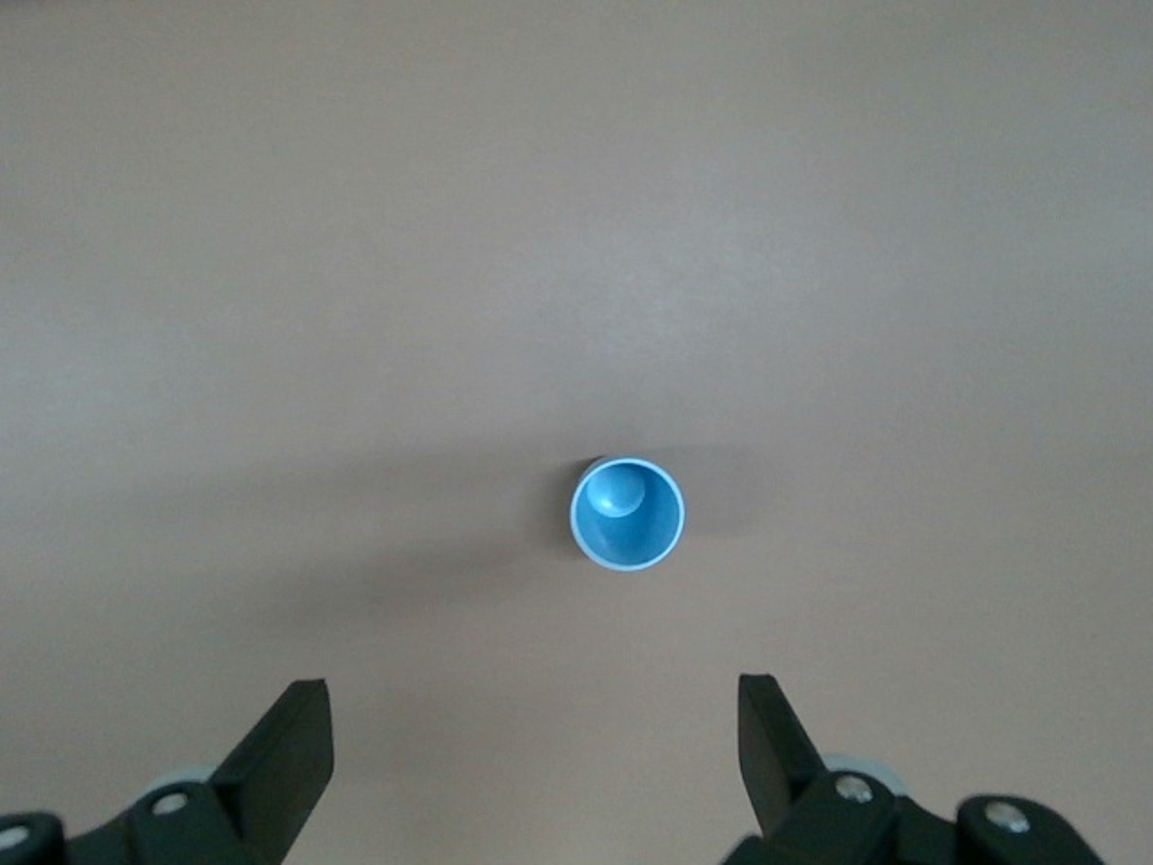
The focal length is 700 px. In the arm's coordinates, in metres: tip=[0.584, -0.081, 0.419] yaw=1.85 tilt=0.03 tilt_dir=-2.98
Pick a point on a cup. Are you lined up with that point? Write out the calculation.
Cup: pixel (629, 512)
Where the gripper would land: (561, 465)
Error right in the picture ≈ 0.057 m
Error up in the picture ≈ -0.040 m
Picture right, in the arm's axes = (cos(yaw), sin(yaw)) = (cos(1.85), sin(1.85)) = (-0.276, 0.961)
Picture up, in the arm's axes = (-sin(yaw), cos(yaw)) = (-0.961, -0.276)
Move = error right · picture right + error up · picture up = 0.057 · (-0.276, 0.961) + (-0.040) · (-0.961, -0.276) = (0.023, 0.066) m
New position = tip + move = (0.584, -0.081) + (0.023, 0.066) = (0.607, -0.015) m
Length of the move = √(0.023² + 0.066²) = 0.070 m
Lined up (within 0.02 m)? 0.070 ≥ 0.02, so no
